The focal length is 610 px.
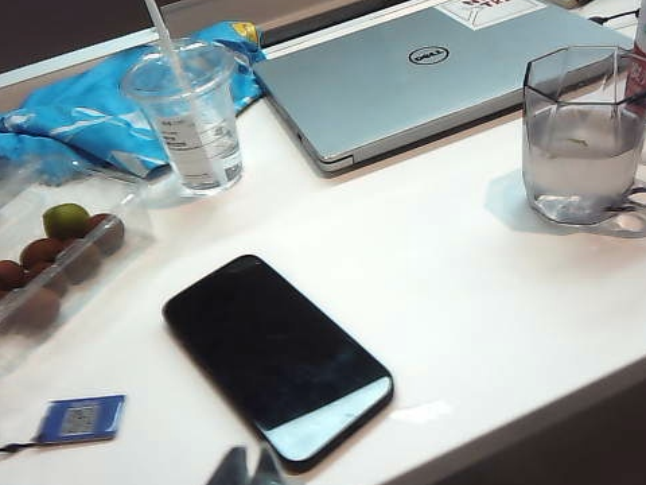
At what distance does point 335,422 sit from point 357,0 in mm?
668

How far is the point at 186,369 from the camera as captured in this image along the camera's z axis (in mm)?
396

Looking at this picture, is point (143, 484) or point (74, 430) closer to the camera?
point (143, 484)

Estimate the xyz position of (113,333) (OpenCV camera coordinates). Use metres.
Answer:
(-0.148, 0.064, 0.431)

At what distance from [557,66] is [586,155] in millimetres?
74

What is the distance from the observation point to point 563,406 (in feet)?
1.130

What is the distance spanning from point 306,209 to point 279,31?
1.309 feet

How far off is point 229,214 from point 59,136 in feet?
0.695

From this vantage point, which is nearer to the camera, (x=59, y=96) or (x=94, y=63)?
(x=59, y=96)

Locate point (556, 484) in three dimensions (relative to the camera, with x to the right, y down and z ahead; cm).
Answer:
(39.9, 41.3, 107.2)

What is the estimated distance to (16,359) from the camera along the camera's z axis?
1.371 feet

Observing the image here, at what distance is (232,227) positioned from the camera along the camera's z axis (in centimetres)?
49.9

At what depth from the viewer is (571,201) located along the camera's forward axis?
16.62 inches

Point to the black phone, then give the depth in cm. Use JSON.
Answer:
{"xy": [276, 357], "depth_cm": 38.0}

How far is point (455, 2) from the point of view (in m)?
0.713

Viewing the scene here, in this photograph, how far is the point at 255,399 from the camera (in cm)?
36.1

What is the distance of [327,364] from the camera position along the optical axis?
371mm

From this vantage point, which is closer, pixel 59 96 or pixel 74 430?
pixel 74 430

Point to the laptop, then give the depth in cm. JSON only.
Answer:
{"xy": [420, 70], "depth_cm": 60.3}
